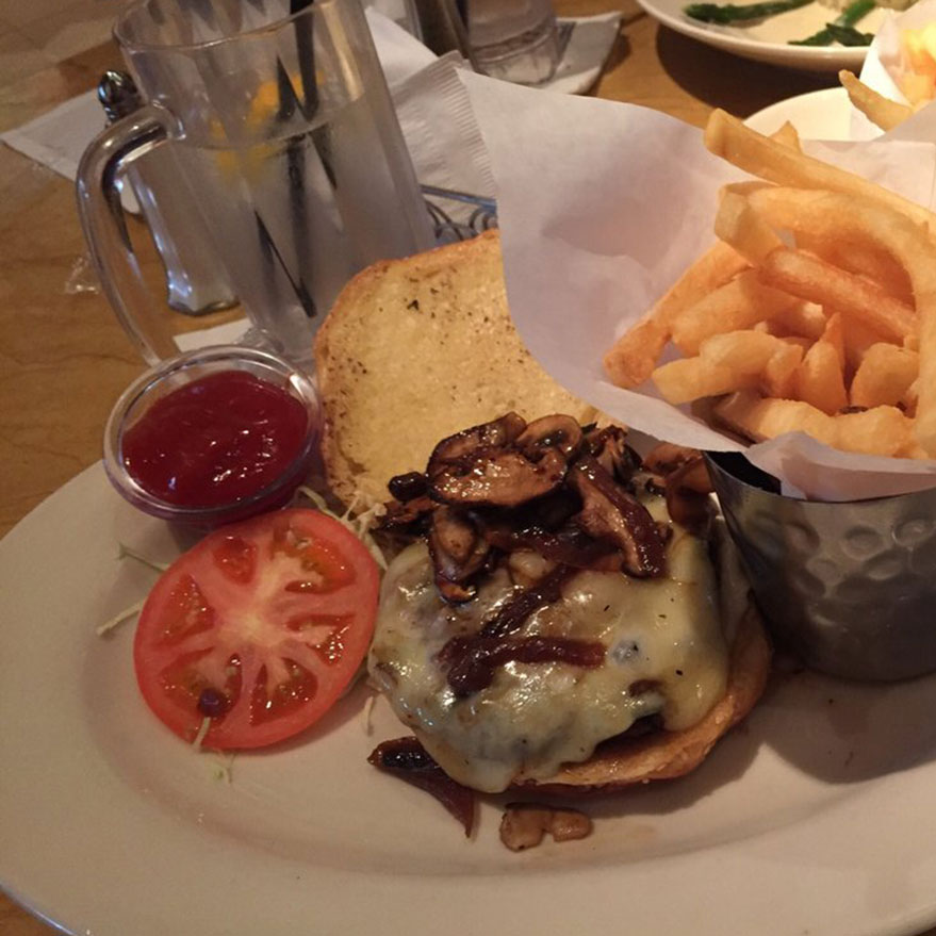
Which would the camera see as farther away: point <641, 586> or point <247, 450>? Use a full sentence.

Between point <641, 586> and point <247, 450>, the greater distance from the camera belongs to point <247, 450>.

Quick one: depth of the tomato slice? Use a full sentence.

The distance from the camera to the tomato slice comes out to 17.9 inches.

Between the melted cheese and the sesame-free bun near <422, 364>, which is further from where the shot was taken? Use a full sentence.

Comparing how far the sesame-free bun near <422, 364> and the melted cheese are from the camera, the farther is the sesame-free bun.

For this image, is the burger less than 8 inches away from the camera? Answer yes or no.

no

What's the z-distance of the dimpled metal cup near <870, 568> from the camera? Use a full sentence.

Along the camera's viewing axis, the dimpled metal cup near <870, 568> is 15.2 inches out.

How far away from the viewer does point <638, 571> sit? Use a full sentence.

Measured from the camera, point <638, 571> is 16.2 inches away.

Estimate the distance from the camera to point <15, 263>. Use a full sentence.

From the viewpoint of this photo, point <15, 263> is 28.3 inches away.

